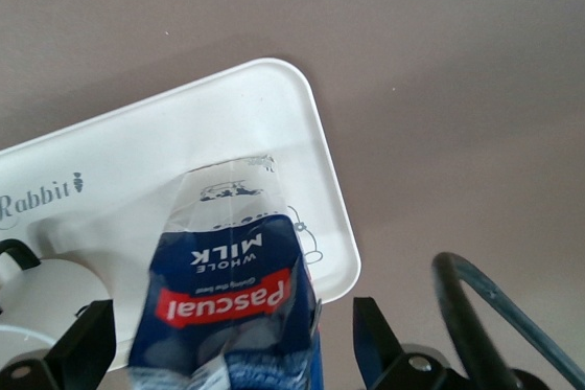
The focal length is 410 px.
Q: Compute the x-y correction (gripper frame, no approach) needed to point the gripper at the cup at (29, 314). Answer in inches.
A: You'd move 5.6 in left and 2.2 in down.
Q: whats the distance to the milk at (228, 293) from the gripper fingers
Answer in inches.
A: It measures 0.4 in.
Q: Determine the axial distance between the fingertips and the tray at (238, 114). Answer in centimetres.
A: Approximately 14.6 cm.
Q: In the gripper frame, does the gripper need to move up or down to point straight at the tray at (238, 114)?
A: Move the gripper up.
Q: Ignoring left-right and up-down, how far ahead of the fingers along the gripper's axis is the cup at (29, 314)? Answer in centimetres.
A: Roughly 9.9 cm ahead of the tips.
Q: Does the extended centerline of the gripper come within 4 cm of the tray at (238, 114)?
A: No.
